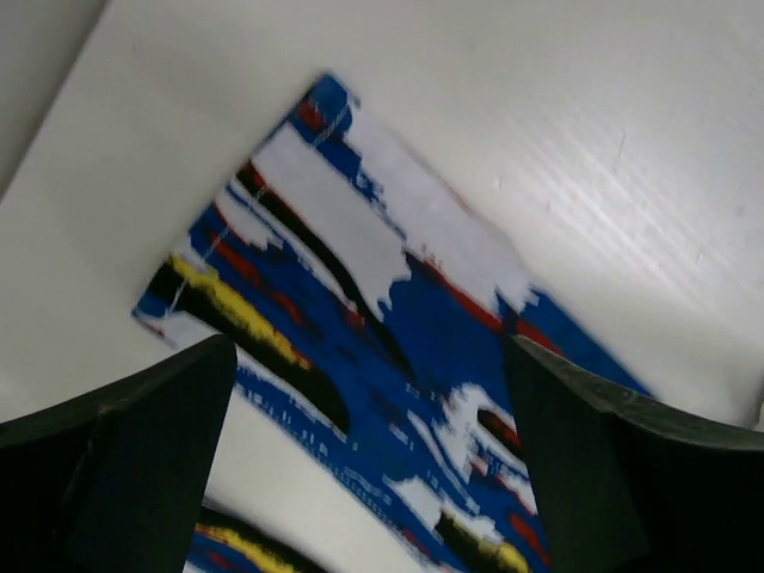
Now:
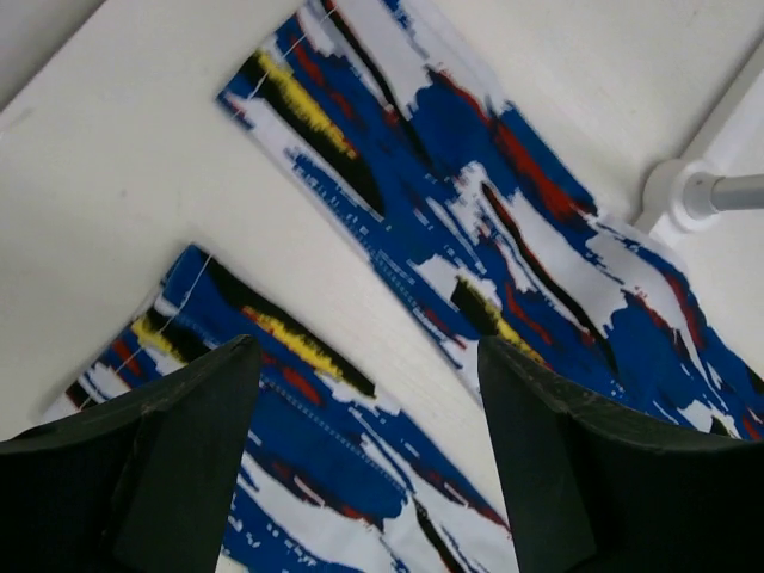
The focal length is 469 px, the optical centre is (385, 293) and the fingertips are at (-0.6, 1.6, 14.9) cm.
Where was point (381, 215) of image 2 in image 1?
[344, 433]
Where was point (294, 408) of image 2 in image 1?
out of view
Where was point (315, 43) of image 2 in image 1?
[245, 235]
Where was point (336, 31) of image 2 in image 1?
[270, 217]
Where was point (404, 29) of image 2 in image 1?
[370, 201]
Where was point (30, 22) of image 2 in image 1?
out of view
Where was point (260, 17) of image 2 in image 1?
[170, 213]
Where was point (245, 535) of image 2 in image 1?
out of view
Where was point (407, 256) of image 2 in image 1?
[382, 470]
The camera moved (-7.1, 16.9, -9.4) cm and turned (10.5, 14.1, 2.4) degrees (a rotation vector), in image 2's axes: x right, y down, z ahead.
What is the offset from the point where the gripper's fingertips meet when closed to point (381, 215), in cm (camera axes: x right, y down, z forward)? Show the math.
In image 1: (344, 433)
Lens distortion: small
Without the rotation = (344, 433) rotated by (-10.5, -14.1, -2.4) degrees = (223, 549)
Shift in y = 549 − 215 = 334 px
Pixels from centre = 549 − 293 = 256 px
Depth = (focal length × move down − pixels from centre × move ahead) / shift = (469 × 16.9 − 256 × (-9.4)) / 334 = (7926.1 − (-2406.4)) / 334 = 10332.5 / 334 = 30.9 cm
Right of the camera = (x − centre x) × depth / focal length = (381 − 385) × 30.9 / 469 = -0.3 cm
Down from the camera = (y − centre y) × depth / focal length = (215 − 293) × 30.9 / 469 = -5.1 cm
From the fingertips = (right, down, depth) − fingertips = (-0.3, -5.1, 30.9) − (-0.6, 1.6, 14.9) = (0.3, -6.7, 16.0) cm
Would the fingertips close on that exact spot? no
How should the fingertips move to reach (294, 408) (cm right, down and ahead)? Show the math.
In image 1: out of view, so can't triangulate
Estimated depth ≈ 31.0 cm
Right of the camera = (x − centre x) × depth / focal length = (294 − 385) × 31.0 / 469 = -6.0 cm
Down from the camera = (y − centre y) × depth / focal length = (408 − 293) × 31.0 / 469 = 7.6 cm
From the fingertips = (right, down, depth) − fingertips = (-6.0, 7.6, 31.0) − (-0.6, 1.6, 14.9) = (-5.4, 6.0, 16.1) cm
Would the fingertips close on that exact spot? no
